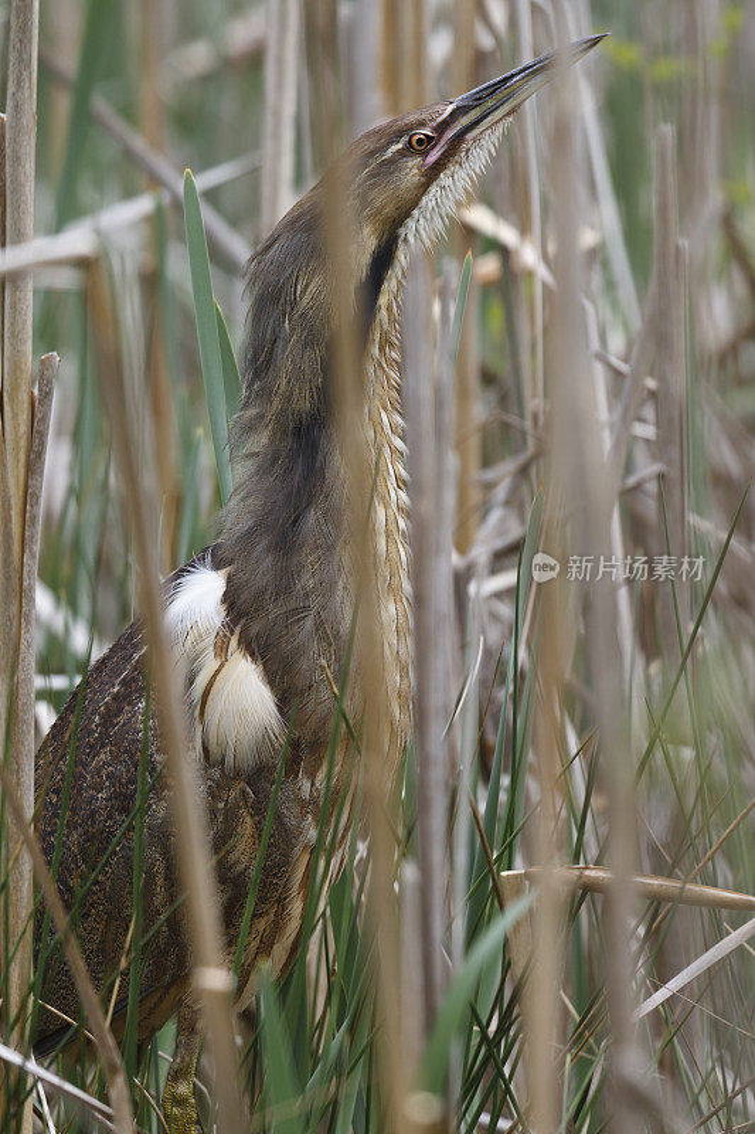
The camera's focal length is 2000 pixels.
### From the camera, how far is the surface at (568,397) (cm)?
60.3

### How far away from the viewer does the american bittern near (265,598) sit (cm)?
86.3

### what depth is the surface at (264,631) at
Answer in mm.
862

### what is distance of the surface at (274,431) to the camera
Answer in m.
0.874

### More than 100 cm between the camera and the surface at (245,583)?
no

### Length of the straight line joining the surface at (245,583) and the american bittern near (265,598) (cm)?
1.2

